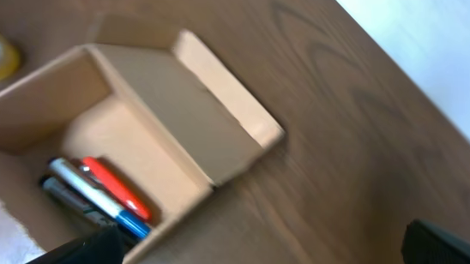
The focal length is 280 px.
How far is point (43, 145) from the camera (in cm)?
33.2
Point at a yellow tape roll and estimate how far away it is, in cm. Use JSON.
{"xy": [3, 55], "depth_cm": 33.7}
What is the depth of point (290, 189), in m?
0.381
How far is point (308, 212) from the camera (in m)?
0.378
